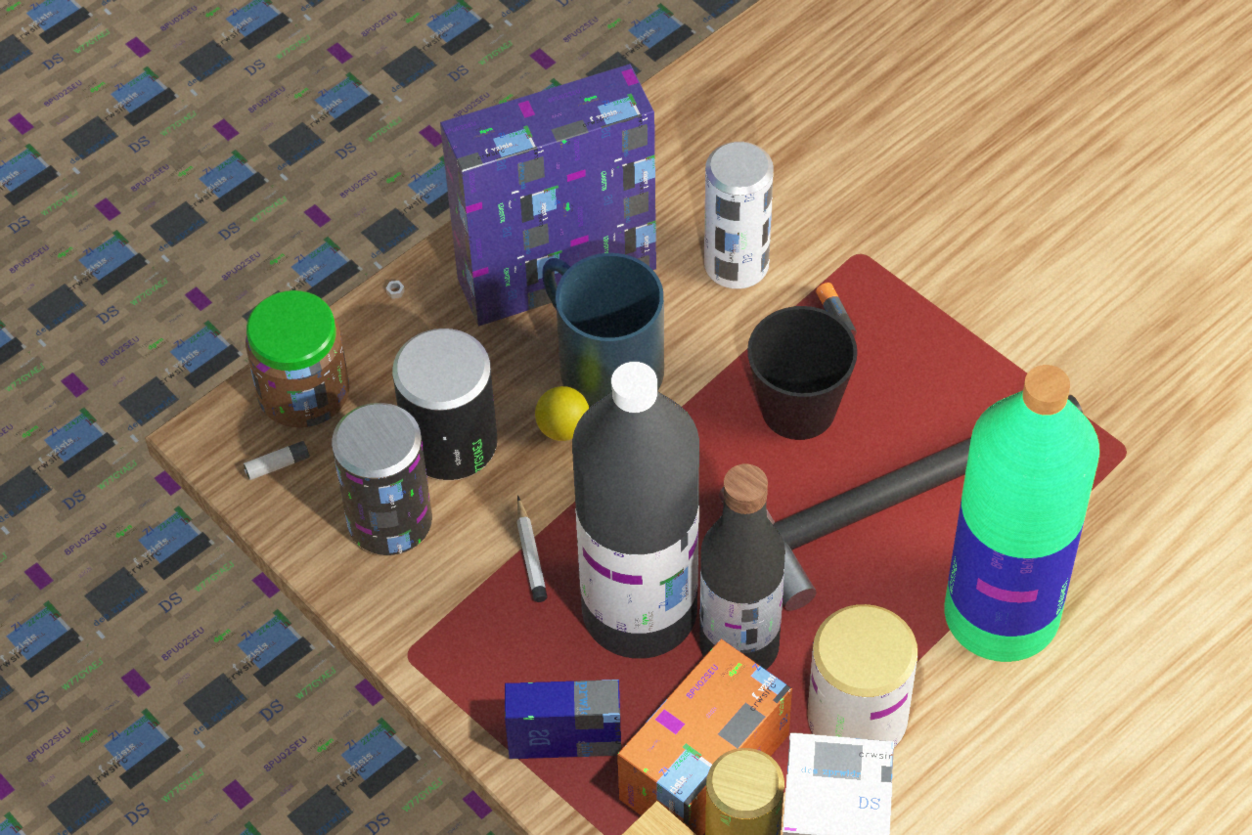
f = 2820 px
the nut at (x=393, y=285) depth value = 2.3 meters.
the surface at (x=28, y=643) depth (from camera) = 3.0 meters.
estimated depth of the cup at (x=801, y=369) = 2.2 meters.
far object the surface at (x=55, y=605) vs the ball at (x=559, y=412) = The surface at (x=55, y=605).
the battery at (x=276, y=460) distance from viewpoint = 2.2 meters.
